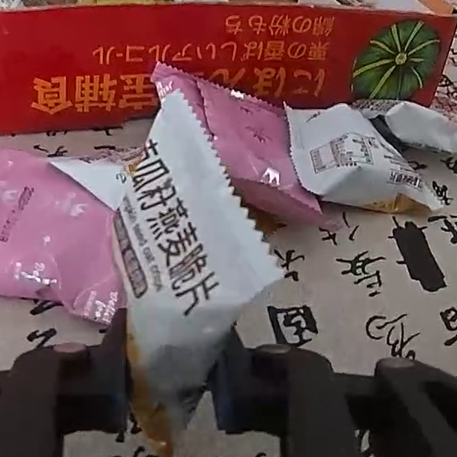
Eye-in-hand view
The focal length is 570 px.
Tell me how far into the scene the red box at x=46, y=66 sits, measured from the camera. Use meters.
Approx. 0.259 m

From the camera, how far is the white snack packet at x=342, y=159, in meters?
Approx. 0.232 m

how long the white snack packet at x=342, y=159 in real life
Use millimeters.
Approx. 68 mm

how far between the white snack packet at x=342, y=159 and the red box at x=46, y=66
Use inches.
Approx. 5.5 in

